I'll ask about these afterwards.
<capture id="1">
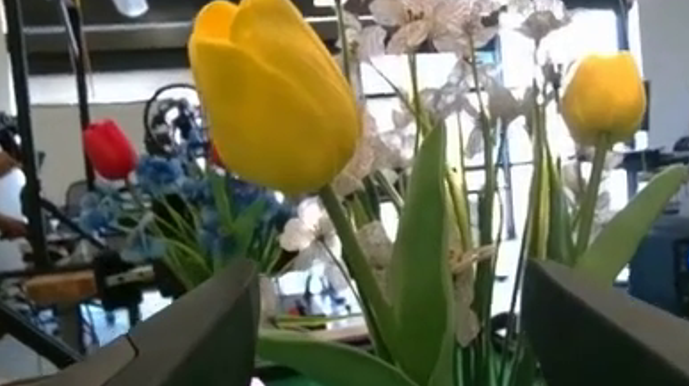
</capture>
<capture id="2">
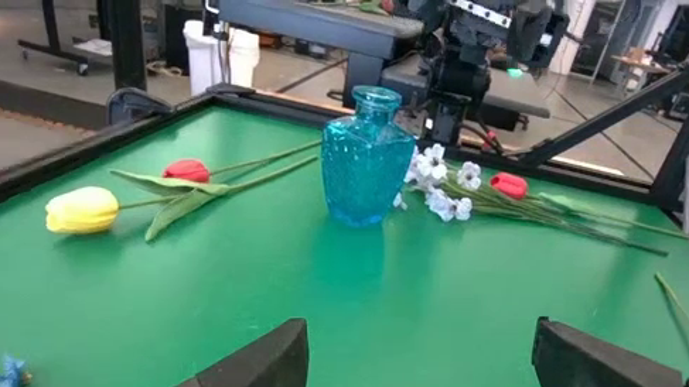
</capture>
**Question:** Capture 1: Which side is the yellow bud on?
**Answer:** right

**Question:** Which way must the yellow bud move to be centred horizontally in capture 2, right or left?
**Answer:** right

